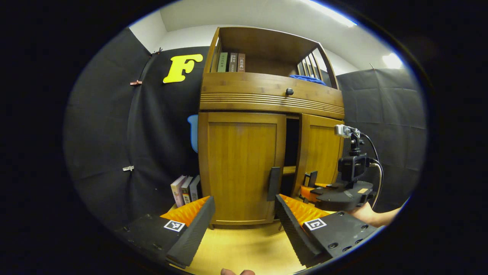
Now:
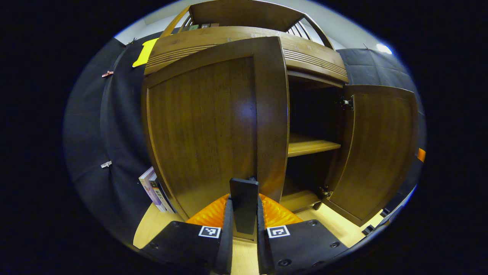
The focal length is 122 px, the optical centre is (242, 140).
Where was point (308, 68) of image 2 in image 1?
[312, 112]
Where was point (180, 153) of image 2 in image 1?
[230, 169]
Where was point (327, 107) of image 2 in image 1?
hidden
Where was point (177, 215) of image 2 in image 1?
hidden
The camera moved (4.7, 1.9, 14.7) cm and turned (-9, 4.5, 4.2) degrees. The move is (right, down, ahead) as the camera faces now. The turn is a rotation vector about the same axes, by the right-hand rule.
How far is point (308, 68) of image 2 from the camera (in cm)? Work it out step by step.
In image 1: (312, 112)
Lens distortion: too large to triangulate
Depth ≈ 21.2 cm
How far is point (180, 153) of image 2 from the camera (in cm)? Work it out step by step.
In image 1: (230, 169)
Lens distortion: too large to triangulate
Depth ≈ 17.9 cm
